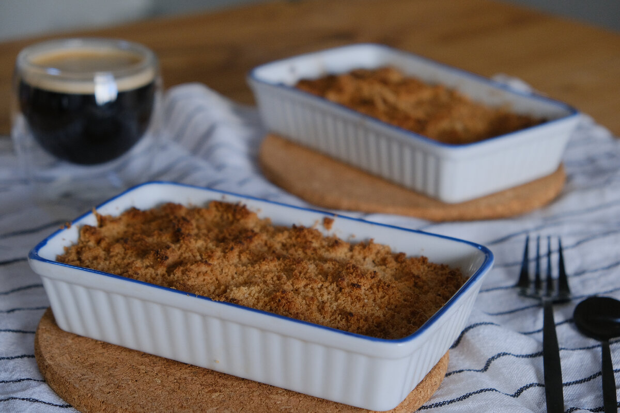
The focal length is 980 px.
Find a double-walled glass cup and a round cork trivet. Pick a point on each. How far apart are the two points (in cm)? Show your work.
Double-walled glass cup: pixel (86, 116), depth: about 57.3 cm
Round cork trivet: pixel (385, 193), depth: about 60.3 cm
Difference in the image plane: about 18.3 cm
Depth difference = 60.3 - 57.3 = 3.0 cm
Distance = sqrt(difference in the image plane^2 + depth difference^2) = sqrt(18.3^2 + 3.0^2) = 18.5 cm
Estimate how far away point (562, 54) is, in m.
0.818
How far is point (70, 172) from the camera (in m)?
0.634
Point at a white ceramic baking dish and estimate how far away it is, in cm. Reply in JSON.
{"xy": [401, 143], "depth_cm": 59.1}
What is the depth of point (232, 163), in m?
0.650
